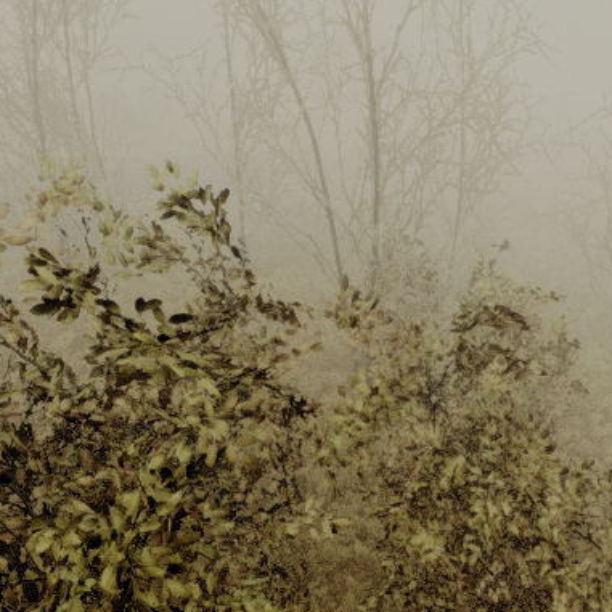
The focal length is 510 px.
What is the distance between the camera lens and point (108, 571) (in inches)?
84.0

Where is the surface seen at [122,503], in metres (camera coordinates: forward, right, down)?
(2.82, -0.93, 1.03)

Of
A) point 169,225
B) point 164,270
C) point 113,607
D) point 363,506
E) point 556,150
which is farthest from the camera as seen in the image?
point 556,150

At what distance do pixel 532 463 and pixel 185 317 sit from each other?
3.20 meters

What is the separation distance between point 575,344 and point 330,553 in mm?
4868

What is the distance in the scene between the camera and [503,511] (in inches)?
151

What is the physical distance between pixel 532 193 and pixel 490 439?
22.7m

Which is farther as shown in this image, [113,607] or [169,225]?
[169,225]

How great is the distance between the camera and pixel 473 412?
5.39 meters

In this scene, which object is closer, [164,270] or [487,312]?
[164,270]

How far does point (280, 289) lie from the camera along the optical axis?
15.2 m

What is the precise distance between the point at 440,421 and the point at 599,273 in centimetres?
1441

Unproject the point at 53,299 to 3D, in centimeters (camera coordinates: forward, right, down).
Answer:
(225, -100, -2)

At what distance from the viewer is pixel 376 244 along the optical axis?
8932 millimetres

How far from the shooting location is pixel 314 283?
1587 cm

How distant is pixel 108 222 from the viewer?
3.50 meters

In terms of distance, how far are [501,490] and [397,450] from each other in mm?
1010

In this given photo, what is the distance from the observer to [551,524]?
4039 mm

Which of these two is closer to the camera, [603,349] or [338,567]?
[338,567]

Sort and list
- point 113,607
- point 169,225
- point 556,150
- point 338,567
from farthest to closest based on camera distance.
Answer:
point 556,150
point 169,225
point 338,567
point 113,607
